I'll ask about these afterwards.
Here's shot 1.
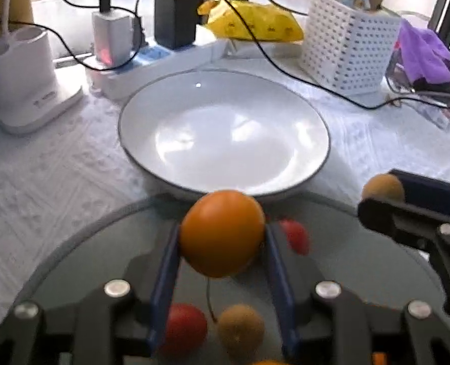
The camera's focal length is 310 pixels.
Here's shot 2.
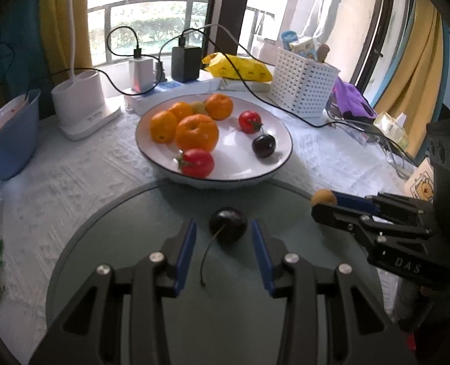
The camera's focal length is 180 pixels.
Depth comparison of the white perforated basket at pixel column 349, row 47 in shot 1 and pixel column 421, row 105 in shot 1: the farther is pixel column 421, row 105 in shot 1.
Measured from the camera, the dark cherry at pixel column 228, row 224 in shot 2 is 129 millimetres away.
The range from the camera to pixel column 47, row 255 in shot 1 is 179 millimetres.
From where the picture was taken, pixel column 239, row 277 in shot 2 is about 123 millimetres away.
